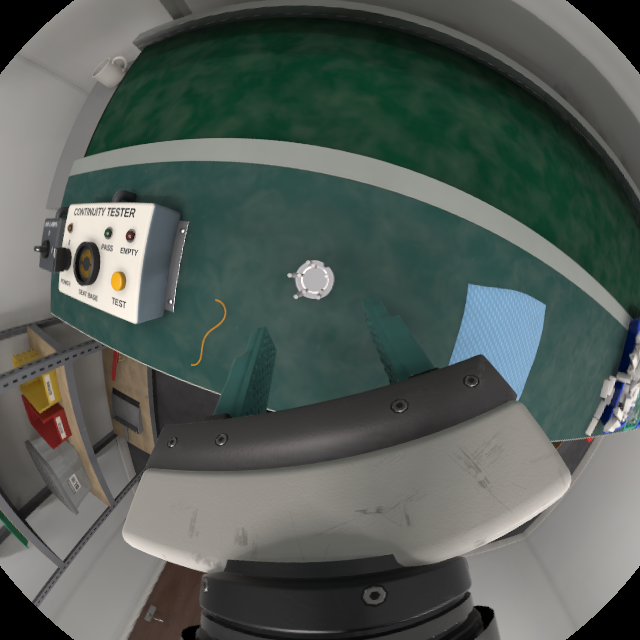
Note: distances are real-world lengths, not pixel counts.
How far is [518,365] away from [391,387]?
0.32m

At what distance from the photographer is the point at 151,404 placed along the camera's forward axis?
3.495ft

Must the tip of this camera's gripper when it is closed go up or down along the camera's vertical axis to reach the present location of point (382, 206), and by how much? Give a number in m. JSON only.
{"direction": "up", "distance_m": 0.122}

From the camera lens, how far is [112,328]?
270 millimetres

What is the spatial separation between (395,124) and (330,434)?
31.9cm

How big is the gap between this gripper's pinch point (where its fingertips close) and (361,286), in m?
0.11

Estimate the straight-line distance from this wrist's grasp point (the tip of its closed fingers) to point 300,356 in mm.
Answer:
117

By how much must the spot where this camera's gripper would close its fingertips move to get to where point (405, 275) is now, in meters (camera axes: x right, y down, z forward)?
(0.091, -0.051, 0.089)

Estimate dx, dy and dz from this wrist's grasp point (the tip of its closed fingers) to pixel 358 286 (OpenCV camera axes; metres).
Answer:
(0.041, -0.038, 0.093)

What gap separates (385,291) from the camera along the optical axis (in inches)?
9.67

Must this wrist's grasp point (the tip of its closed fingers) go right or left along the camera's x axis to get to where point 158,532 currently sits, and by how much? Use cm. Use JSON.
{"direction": "left", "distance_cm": 3.8}

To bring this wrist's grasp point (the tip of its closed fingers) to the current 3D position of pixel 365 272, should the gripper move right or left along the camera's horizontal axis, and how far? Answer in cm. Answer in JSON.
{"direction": "right", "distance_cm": 4.8}

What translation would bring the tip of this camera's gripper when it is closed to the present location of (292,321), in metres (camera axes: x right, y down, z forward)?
(-0.027, -0.002, 0.103)

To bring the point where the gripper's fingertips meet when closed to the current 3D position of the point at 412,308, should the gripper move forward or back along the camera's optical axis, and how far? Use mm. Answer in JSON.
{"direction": "forward", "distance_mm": 95}

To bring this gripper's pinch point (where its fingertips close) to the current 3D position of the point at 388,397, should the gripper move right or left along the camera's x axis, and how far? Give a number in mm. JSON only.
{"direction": "right", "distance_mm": 20}

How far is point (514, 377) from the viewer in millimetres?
256

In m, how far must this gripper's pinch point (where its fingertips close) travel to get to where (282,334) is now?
0.11

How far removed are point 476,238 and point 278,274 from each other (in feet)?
0.75

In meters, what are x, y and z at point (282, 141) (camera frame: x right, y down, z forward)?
(-0.042, -0.200, 0.220)

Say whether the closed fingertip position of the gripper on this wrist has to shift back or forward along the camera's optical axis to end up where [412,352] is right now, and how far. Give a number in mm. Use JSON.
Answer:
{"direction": "back", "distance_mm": 63}
